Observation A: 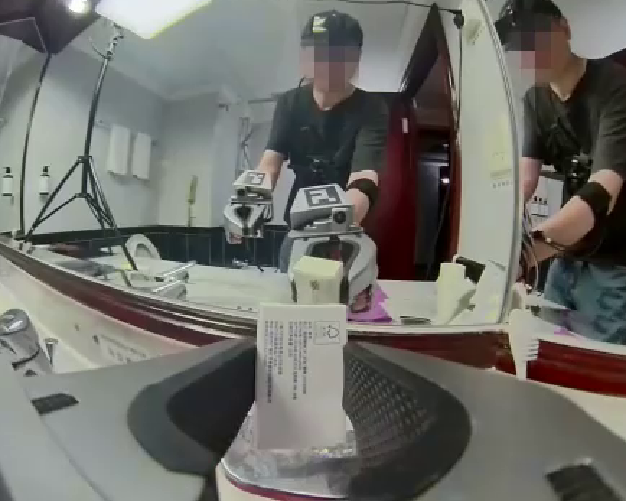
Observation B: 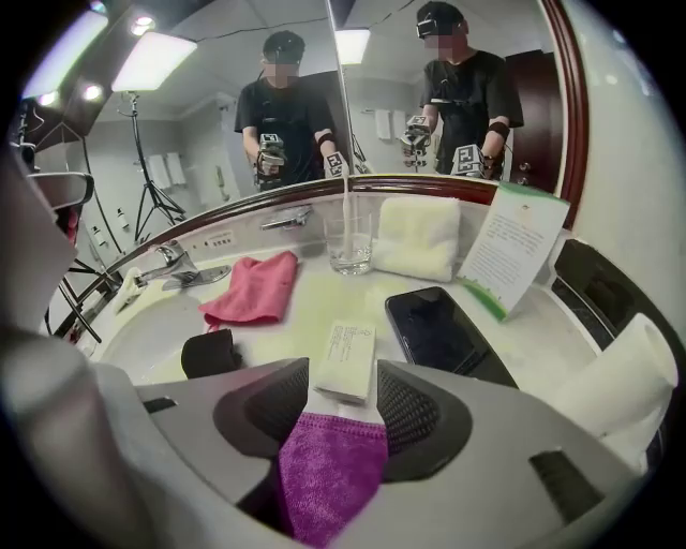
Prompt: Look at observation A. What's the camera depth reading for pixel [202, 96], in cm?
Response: Approximately 149.4 cm

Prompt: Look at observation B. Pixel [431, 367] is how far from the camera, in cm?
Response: Approximately 11.7 cm

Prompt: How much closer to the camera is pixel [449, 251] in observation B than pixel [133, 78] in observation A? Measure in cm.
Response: 88.1 cm

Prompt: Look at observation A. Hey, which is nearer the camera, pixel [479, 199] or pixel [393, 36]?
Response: Pixel [479, 199]

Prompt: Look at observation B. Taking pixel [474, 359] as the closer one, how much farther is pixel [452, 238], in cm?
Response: Approximately 8.7 cm

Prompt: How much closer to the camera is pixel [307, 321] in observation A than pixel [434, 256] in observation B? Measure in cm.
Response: 11.5 cm

